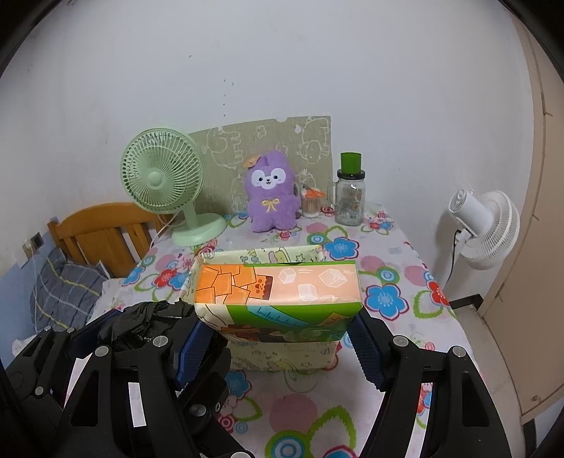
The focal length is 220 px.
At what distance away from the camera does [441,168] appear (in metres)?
0.575

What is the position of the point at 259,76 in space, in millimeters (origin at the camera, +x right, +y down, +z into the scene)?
(-58, -458, 477)

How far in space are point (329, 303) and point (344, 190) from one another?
1.566ft

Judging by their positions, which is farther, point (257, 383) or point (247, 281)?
point (257, 383)

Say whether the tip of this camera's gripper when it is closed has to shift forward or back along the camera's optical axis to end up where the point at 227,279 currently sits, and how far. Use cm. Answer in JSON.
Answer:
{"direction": "back", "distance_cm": 3.9}

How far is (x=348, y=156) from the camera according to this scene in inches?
18.44

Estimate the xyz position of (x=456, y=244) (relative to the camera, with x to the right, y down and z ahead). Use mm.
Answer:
(592, 12, 554)

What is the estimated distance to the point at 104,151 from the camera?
57.0 centimetres

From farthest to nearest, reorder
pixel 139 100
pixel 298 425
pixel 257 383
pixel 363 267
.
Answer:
pixel 139 100
pixel 363 267
pixel 257 383
pixel 298 425

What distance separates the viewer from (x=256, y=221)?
22.17 inches

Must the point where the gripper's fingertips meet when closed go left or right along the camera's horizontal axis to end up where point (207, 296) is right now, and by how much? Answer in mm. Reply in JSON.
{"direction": "left", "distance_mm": 32}

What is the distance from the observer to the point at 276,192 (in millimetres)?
544

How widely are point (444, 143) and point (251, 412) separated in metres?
0.867

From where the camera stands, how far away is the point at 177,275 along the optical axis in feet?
1.486

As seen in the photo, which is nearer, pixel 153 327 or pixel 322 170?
pixel 153 327

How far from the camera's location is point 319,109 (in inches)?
20.61

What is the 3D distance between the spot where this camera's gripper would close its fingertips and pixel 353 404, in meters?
0.197

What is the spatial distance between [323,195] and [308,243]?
13.3 cm

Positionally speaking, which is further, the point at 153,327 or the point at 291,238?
the point at 291,238

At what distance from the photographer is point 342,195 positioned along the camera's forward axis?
519 mm

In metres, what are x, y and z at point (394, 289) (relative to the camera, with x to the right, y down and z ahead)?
(0.207, 0.088, 0.349)

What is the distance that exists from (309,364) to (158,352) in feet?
0.723

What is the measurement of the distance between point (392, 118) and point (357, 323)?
663mm

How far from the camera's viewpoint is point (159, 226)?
69.2 centimetres

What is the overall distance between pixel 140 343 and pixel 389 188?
2.405 ft

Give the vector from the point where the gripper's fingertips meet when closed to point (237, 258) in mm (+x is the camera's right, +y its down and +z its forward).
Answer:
(-68, -9, 202)

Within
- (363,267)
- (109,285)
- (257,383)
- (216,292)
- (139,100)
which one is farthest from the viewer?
(109,285)
